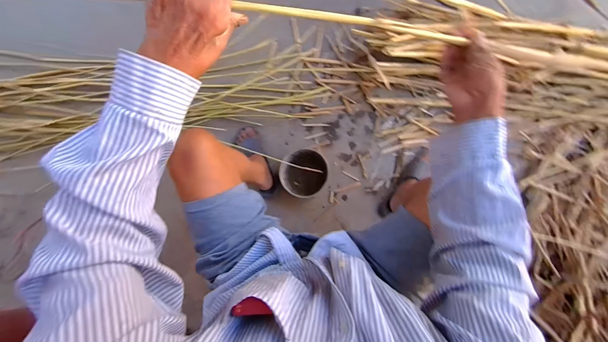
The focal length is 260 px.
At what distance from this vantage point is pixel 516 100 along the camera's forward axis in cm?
87.4

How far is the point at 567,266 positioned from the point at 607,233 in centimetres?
16.4

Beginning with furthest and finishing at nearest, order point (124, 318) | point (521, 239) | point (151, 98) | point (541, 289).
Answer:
point (541, 289), point (521, 239), point (151, 98), point (124, 318)

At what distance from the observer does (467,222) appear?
1.230 ft

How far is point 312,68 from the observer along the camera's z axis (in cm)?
95.1

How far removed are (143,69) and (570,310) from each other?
1126 mm

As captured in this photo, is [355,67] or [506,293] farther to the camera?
[355,67]

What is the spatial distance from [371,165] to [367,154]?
0.041 meters

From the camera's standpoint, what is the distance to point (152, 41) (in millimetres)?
274

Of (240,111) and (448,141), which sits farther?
(240,111)

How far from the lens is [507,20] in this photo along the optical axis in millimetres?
753

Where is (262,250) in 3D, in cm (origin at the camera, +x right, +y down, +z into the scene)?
(-8.1, 15.4, 51.3)

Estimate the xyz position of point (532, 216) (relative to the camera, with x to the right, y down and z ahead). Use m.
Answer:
(0.732, 0.146, 0.846)

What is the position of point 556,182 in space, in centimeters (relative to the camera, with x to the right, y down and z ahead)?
(82.4, 3.9, 86.3)

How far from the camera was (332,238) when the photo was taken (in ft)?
1.657

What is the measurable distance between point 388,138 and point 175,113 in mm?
761

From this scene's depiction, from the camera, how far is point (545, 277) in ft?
2.585

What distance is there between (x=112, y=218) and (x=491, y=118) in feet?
1.633

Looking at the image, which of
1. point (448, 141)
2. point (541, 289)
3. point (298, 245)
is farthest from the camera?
point (541, 289)

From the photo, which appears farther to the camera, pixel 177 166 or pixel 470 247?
pixel 177 166

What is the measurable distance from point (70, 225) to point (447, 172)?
1.561ft

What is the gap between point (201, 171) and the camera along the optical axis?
0.502 m

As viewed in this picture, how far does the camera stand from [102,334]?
22.2cm
